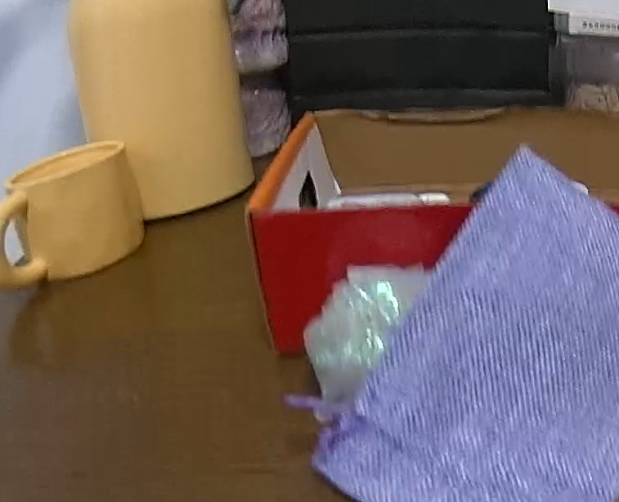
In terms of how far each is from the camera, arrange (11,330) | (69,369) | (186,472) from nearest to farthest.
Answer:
(186,472)
(69,369)
(11,330)

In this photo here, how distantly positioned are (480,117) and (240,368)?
273 millimetres

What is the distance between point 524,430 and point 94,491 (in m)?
0.162

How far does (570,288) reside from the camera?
0.197 m

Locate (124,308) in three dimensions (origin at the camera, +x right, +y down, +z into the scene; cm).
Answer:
(-11.2, 3.0, 35.7)

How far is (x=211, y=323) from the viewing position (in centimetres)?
32.0

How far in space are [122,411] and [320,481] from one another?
10.6 cm

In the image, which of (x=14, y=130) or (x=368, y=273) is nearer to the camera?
(x=368, y=273)

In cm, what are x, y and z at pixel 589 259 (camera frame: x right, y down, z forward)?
(9.8, 0.0, 20.0)

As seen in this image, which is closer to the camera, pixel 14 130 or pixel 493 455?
pixel 493 455

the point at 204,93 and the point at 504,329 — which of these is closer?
the point at 504,329

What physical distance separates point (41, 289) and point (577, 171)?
40.9 centimetres

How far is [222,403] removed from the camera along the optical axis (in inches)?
9.96

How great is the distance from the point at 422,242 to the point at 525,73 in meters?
0.400

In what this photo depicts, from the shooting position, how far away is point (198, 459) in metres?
0.221

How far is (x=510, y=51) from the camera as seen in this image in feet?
1.827

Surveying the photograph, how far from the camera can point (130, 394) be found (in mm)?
271

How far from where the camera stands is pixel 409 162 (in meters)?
0.459

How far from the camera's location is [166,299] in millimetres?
358

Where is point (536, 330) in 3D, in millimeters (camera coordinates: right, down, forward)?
(76, 25, 194)

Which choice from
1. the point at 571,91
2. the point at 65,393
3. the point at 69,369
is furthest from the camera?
the point at 571,91

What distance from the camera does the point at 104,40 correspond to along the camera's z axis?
0.445m

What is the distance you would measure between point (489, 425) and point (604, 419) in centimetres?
4.1
